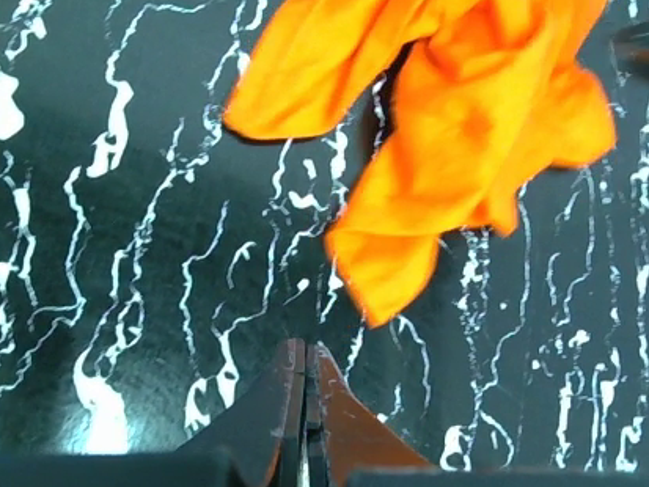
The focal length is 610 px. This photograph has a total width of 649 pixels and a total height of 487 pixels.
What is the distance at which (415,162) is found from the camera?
1.206ft

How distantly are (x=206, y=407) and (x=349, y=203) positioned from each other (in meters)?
0.144

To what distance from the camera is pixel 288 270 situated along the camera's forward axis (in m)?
0.335

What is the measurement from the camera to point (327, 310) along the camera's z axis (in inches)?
13.49

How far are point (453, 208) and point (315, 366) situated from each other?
0.250 meters

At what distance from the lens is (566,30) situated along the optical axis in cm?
41.9

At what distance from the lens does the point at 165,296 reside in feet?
0.974

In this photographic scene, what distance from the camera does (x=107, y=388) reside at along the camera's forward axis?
27.4cm

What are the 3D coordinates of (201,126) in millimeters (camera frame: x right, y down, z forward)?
(-65, -61, 325)

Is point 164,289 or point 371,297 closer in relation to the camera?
point 164,289

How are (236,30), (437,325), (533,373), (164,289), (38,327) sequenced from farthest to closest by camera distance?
(533,373) > (437,325) > (236,30) > (164,289) > (38,327)

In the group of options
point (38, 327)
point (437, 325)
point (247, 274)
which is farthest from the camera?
point (437, 325)

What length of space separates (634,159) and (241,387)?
1.340 feet

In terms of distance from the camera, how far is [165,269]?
30.0 cm

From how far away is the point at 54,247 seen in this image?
27.5 cm

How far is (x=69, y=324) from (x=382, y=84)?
241 millimetres

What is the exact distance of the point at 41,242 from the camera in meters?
0.272

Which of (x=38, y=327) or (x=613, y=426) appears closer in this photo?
(x=38, y=327)

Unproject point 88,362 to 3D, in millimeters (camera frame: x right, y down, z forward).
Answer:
(-107, 54, 272)

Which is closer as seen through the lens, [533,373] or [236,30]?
[236,30]

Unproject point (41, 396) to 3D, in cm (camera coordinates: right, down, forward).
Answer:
(-12.3, 6.6, 25.9)

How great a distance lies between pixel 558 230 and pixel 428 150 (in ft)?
0.509

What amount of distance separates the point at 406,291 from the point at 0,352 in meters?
0.214
